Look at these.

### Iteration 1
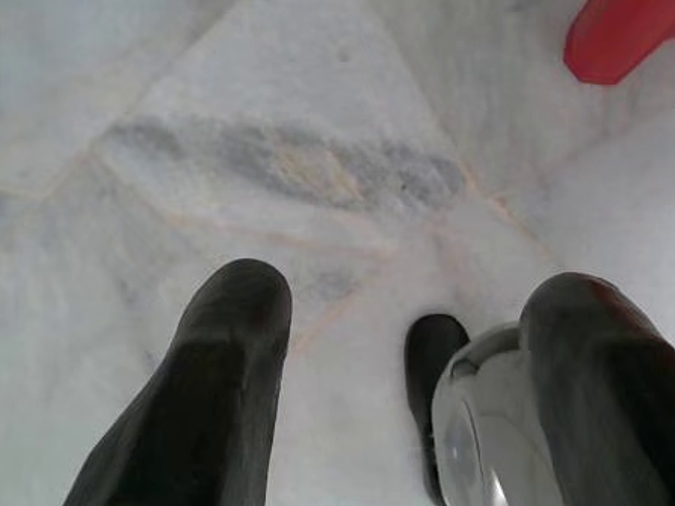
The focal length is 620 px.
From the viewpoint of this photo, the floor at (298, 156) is 0.66 meters away.

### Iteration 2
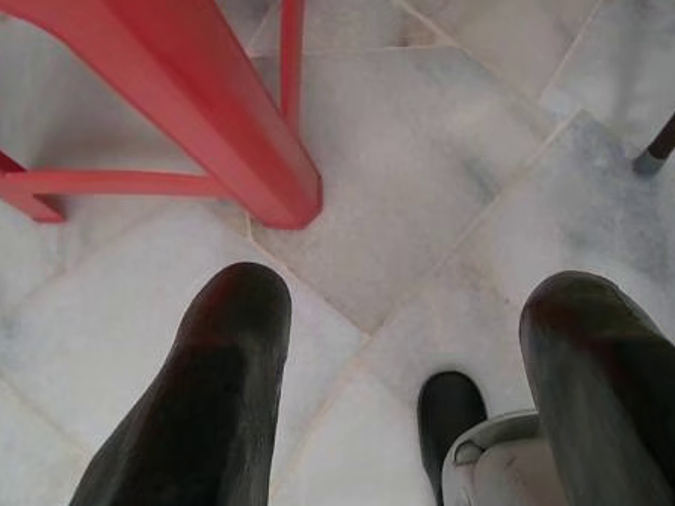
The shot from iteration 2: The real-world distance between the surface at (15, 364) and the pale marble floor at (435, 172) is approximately 0.51 meters.
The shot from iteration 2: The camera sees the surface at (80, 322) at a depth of 0.68 meters.
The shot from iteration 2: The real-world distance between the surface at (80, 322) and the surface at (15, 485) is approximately 0.19 meters.
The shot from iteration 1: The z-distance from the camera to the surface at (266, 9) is 0.68 meters.
